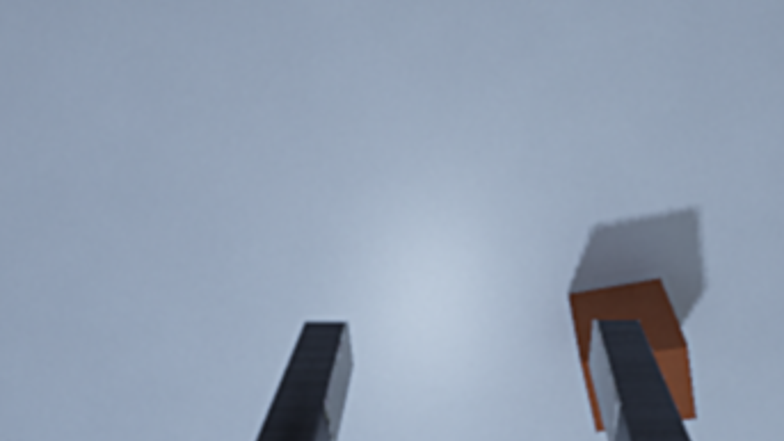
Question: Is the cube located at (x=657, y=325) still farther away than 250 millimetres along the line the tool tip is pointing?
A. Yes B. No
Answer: B

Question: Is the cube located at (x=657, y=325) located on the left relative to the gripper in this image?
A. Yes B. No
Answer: B

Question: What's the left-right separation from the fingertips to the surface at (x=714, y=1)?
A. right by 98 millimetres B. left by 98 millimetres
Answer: A

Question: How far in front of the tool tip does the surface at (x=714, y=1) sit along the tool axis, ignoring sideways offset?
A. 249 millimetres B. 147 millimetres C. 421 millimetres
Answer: B

